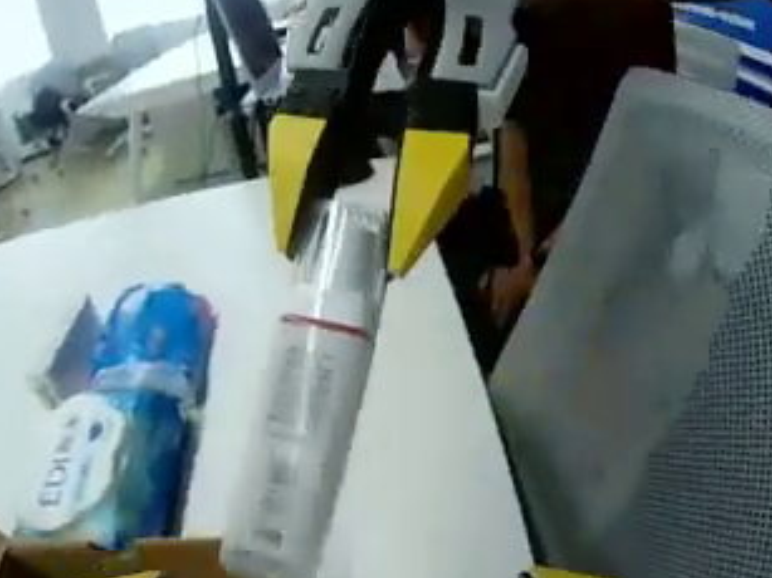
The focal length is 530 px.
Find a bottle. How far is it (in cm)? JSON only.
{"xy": [320, 358], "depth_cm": 14.9}
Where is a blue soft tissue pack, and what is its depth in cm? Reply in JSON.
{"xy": [119, 438], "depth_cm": 32.7}
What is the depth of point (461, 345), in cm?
44.6
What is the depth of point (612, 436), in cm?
27.2
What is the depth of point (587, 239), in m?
0.302
